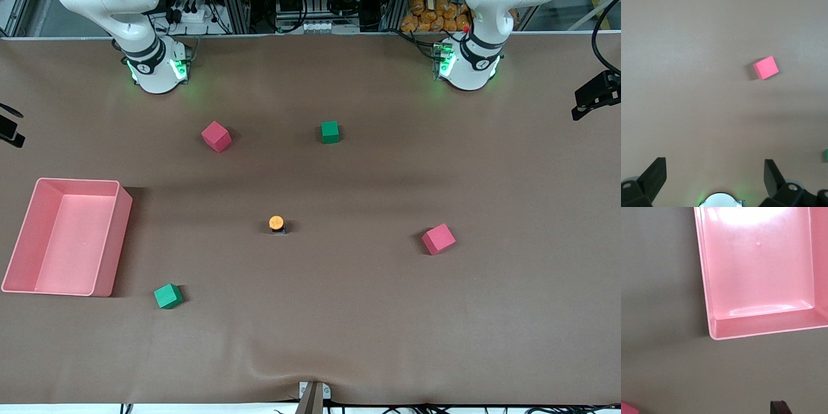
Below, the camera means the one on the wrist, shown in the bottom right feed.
Tell me the distance between the camera and the bin seen at (823, 229). (Unit: meters) Roughly is fine.
Answer:
0.56
What is the Euclidean distance between the point at (683, 366) and the bin seen at (823, 229) in meters? Roughly is fine.
Answer:
0.41
How far is the point at (673, 258) from where the picture was taken in meters? Roughly is fine.
Answer:
0.61
